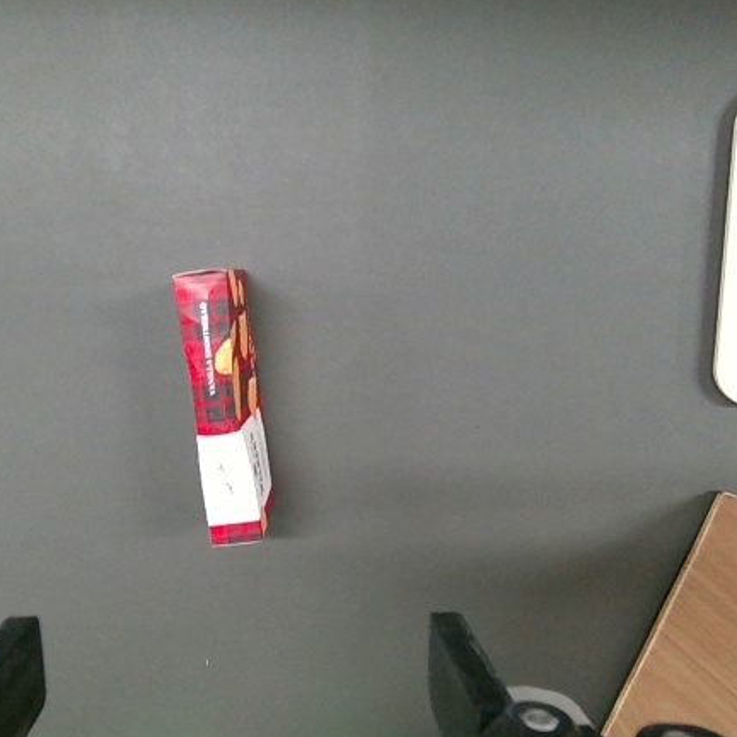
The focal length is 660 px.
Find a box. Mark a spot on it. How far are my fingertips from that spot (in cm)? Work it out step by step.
Where the fingertips would meet: pixel (230, 618), depth ≈ 16.3 cm
Box: pixel (212, 295), depth ≈ 48.7 cm
Ahead = object depth - fingertip depth = 48.7 - 16.3 = 32.4 cm
Right of the fingertips ≈ -3.7 cm
Down from the fingertips ≈ -13.4 cm
Total distance = √(ahead² + right² + down²) = √(32.4² + (-3.7)² + (-13.4)²) = 35.3 cm
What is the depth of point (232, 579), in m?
0.631
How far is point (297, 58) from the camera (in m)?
0.548
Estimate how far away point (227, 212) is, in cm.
57.2
